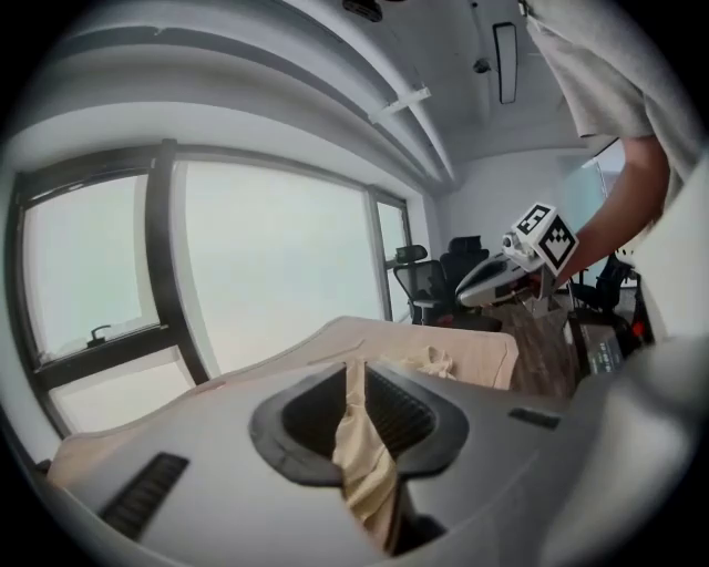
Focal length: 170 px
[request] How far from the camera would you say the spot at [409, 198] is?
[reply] About 226 centimeters.
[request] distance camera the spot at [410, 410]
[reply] About 6 centimeters.
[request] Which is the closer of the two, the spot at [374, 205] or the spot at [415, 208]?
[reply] The spot at [374, 205].
